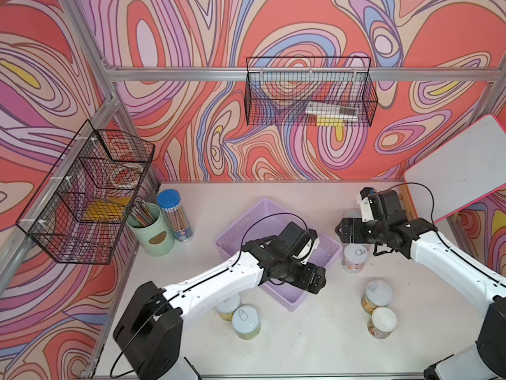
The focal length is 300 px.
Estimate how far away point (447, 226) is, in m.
1.10
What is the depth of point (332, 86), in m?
0.98
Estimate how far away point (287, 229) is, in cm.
65.7
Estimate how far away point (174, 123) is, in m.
1.06
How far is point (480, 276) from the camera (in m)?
0.49
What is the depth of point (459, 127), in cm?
108.0
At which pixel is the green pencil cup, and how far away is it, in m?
(147, 223), 0.939 m
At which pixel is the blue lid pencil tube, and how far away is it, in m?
(169, 201), 0.906 m
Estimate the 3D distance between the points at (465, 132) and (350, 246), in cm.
56.9
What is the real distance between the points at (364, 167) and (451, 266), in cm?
74.4
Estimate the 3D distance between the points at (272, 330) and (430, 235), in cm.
51.1
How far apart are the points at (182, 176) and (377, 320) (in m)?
0.91
